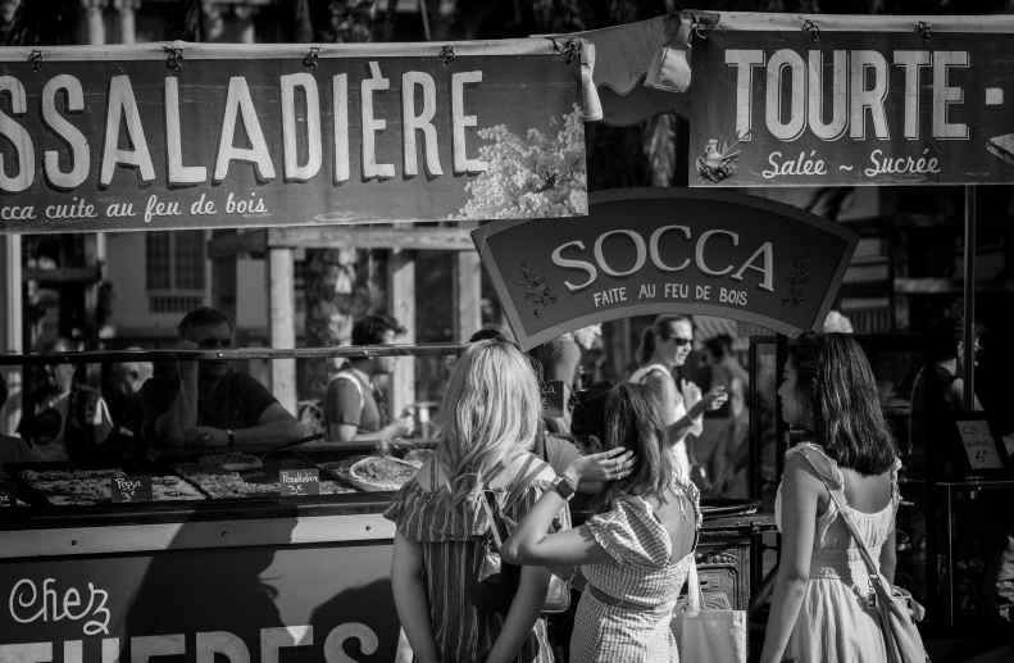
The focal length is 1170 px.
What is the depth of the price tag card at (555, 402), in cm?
615.6
